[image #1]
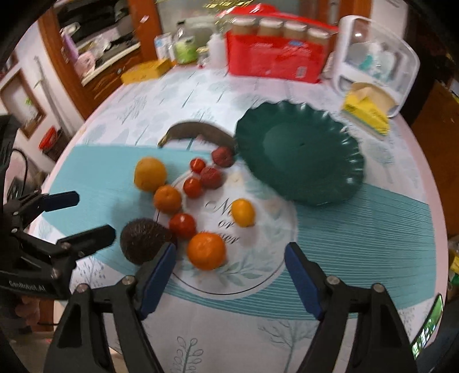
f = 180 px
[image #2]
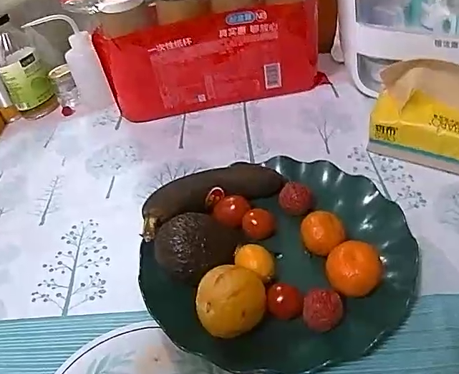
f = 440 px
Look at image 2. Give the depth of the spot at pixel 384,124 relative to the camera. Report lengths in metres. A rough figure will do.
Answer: About 0.46 meters.
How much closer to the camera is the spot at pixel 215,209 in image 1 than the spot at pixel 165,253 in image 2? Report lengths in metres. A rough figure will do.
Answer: 0.10 meters.
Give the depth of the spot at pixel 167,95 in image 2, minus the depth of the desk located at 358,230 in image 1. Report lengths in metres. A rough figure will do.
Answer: 0.37 meters.
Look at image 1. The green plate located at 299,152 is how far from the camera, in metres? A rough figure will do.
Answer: About 0.28 meters.
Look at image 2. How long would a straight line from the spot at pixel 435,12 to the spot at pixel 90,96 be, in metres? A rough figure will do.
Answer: About 0.52 meters.
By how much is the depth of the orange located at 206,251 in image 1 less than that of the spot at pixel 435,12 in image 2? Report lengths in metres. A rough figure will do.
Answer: 0.32 meters.
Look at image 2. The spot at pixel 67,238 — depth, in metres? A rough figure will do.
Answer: About 0.46 meters.
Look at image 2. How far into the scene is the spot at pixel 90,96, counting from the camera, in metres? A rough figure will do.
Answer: About 0.68 meters.
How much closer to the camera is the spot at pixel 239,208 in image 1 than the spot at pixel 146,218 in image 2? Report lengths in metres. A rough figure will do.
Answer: 0.17 meters.
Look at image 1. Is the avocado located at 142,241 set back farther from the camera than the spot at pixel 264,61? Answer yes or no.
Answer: No.
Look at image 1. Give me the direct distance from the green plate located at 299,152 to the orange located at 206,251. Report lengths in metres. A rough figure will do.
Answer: About 0.22 meters.
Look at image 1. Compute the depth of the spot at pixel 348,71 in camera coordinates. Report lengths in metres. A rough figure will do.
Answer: About 0.30 meters.
